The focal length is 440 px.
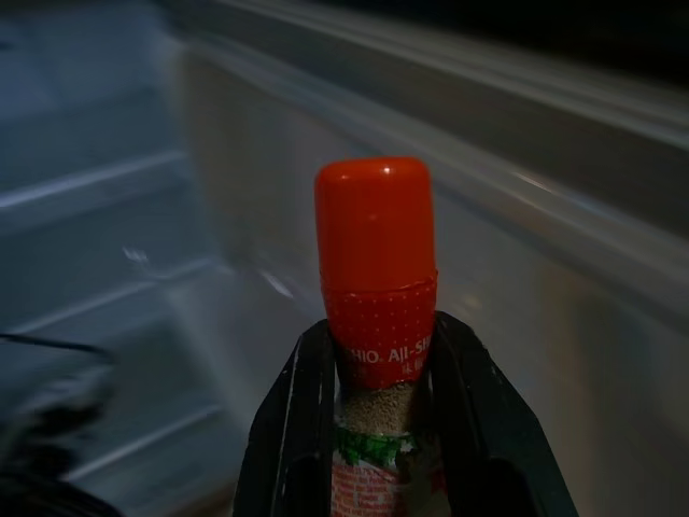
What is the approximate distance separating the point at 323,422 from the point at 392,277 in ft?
0.09

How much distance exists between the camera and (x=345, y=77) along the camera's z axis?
17.2cm

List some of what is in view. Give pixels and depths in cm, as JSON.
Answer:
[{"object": "small seasoning bottle", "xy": [377, 354], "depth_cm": 8.3}]

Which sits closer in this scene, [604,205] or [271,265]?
[604,205]

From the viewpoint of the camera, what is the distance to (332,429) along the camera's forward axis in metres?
0.08

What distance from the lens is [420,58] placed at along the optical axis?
0.13m

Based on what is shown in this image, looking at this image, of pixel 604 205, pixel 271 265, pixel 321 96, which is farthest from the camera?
pixel 271 265

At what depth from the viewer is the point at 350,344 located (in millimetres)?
85

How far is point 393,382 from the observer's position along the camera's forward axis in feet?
0.28

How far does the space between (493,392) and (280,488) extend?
3.7 centimetres

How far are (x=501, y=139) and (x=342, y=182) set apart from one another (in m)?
0.07

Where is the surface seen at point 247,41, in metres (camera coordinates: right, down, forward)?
(-0.051, -0.110, 0.224)

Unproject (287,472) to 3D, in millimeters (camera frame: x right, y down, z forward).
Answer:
(-9, 33, 66)

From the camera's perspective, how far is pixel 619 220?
4.21 inches

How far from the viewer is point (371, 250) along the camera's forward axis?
79 millimetres

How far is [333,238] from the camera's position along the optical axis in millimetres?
81

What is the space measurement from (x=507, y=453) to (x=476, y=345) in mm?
21

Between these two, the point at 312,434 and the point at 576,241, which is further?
the point at 576,241
